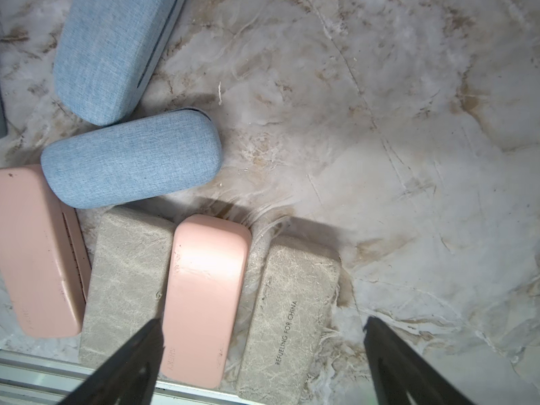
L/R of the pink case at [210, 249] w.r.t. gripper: left
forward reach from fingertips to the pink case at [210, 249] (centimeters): 10.0
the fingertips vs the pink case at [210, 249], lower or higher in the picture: lower
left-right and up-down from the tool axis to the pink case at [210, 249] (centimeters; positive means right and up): [-5.0, -3.8]
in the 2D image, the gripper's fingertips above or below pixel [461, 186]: below
